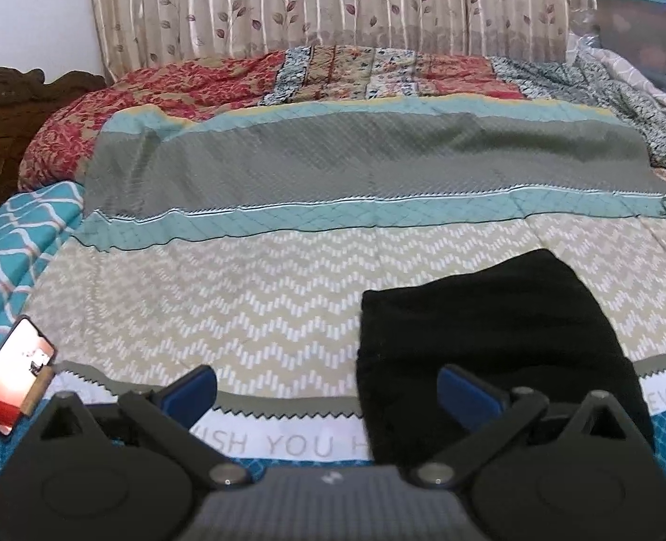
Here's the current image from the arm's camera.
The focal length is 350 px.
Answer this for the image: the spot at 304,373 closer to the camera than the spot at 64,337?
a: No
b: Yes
b: Yes
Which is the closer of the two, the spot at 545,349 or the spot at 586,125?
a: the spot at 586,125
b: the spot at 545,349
b: the spot at 545,349
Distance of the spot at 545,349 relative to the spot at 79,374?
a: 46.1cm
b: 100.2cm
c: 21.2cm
a: 46.1cm
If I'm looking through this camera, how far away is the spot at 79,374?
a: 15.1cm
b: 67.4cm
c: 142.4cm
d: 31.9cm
d: 31.9cm
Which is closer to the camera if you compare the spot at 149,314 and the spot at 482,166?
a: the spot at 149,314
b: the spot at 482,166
a: the spot at 149,314
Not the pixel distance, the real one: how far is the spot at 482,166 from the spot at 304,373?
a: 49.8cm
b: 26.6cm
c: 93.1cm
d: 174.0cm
a: 49.8cm
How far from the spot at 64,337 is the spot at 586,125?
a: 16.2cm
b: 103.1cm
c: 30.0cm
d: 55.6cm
b: 103.1cm
